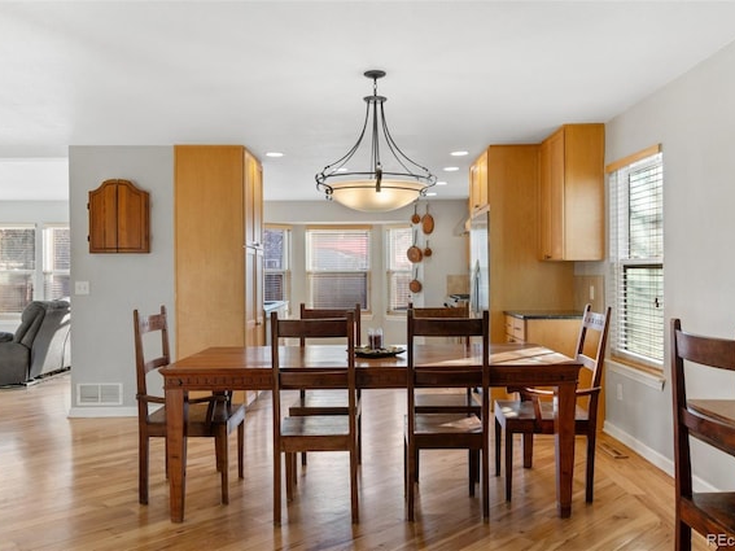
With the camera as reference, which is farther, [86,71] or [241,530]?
[86,71]

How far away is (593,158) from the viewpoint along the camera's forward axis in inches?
181

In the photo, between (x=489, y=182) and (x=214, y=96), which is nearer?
(x=214, y=96)

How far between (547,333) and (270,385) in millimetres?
2578

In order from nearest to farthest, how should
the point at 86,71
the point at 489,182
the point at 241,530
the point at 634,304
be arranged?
the point at 241,530 → the point at 86,71 → the point at 634,304 → the point at 489,182

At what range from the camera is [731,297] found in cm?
297

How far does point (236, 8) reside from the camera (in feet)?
8.48

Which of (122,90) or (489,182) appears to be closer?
(122,90)

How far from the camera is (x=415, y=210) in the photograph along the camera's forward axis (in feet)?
28.9

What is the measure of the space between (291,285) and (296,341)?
0.84 metres

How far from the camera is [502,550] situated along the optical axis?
261 centimetres

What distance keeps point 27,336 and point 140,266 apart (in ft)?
8.13

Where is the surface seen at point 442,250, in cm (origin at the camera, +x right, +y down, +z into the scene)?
(110, -36, 877)

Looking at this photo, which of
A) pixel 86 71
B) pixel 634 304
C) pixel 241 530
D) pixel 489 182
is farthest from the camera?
pixel 489 182

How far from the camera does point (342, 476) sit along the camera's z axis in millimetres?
3573

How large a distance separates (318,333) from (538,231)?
3066mm

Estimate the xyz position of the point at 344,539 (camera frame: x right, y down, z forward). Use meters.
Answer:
(-0.11, 1.19, 2.71)

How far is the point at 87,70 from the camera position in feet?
11.1

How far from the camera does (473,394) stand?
3922mm

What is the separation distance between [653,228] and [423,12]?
2.27 metres

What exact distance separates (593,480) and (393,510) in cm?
107

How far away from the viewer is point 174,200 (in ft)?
17.2

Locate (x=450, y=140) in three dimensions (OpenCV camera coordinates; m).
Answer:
(0.71, -1.15, 5.10)
